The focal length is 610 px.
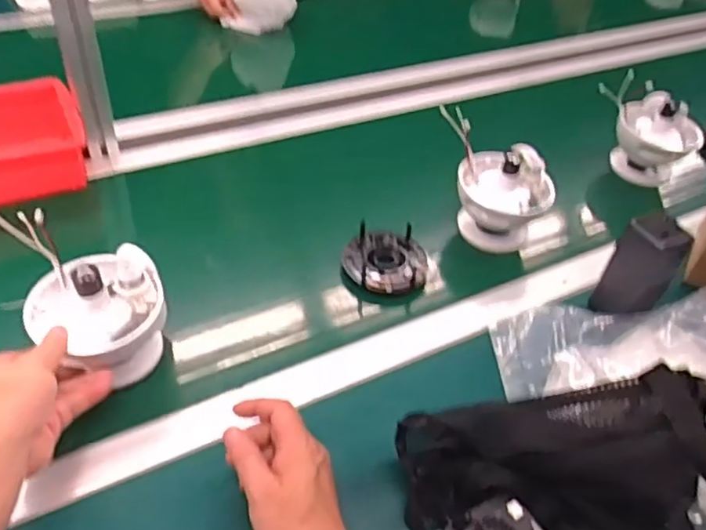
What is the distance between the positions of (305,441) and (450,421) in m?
0.124

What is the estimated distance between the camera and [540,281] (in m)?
0.782

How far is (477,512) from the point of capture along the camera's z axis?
487 millimetres

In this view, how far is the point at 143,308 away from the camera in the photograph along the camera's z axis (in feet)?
1.869

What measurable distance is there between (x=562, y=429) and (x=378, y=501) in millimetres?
180

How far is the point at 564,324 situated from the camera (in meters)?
0.669

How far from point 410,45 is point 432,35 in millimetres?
57

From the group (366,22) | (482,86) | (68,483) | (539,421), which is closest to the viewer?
(539,421)

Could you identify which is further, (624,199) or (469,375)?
(624,199)

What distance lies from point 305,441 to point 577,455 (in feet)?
0.727

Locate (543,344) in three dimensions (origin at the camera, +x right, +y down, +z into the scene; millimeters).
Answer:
(202, 84, 651)

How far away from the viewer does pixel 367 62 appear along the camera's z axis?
1.542 meters

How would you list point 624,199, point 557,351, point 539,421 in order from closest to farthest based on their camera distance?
point 539,421 < point 557,351 < point 624,199

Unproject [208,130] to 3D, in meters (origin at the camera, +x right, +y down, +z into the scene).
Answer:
(-0.223, -0.207, 0.944)

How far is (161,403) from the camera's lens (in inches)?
25.78

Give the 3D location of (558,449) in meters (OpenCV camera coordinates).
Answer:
(0.167, 0.150, 0.499)

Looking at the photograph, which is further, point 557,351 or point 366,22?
point 366,22

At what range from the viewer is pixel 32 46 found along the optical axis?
121.2cm

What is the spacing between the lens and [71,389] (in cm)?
53.0

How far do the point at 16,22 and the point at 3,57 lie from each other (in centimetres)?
7.4

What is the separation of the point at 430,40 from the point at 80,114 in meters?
0.980

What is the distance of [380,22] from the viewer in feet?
4.907

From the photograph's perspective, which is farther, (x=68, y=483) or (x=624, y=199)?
(x=624, y=199)
